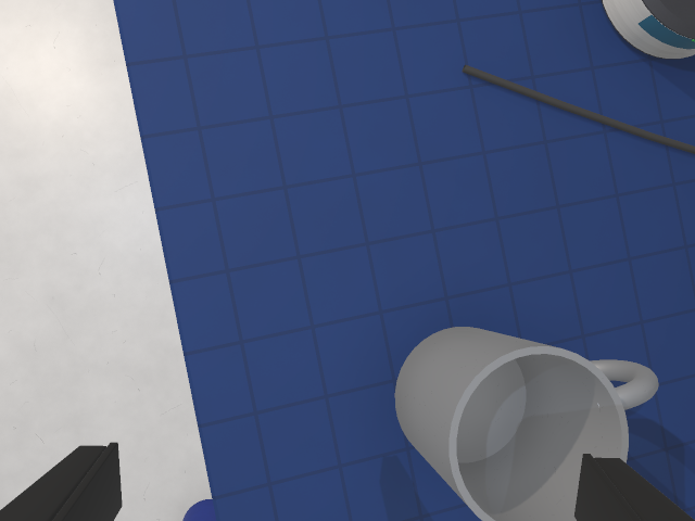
Looking at the mug seen at column 515, row 418 and the spot at pixel column 536, row 488, what sits nearer the lens is the spot at pixel column 536, row 488.
When the spot at pixel column 81, row 21 and the spot at pixel column 399, row 280 are compared by camera distance, the farther is the spot at pixel column 81, row 21.
Seen from the camera, the spot at pixel column 308, row 314 lies at a depth of 29.3 centimeters.
The spot at pixel column 308, row 314 and the spot at pixel column 536, row 488 sit about 13.4 centimeters from each other.
